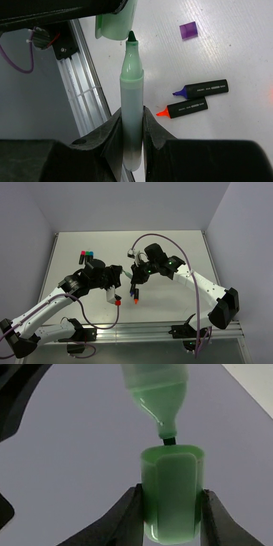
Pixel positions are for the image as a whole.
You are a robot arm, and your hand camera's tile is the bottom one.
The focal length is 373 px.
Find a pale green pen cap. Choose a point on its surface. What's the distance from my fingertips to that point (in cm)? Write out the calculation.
Where the fingertips would meet: pixel (174, 498), depth: about 14.9 cm
Pale green pen cap: pixel (172, 493), depth: about 13.7 cm
Forward = object depth - fingertip depth = 13.7 - 14.9 = -1.2 cm
Right of the fingertips: about 0.0 cm
Down from the fingertips: about -0.3 cm
Distance = sqrt(forward^2 + right^2 + down^2) = sqrt((-1.2)^2 + 0.0^2 + (-0.3)^2) = 1.2 cm
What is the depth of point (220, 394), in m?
0.71
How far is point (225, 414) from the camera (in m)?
0.70
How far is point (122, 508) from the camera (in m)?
0.12
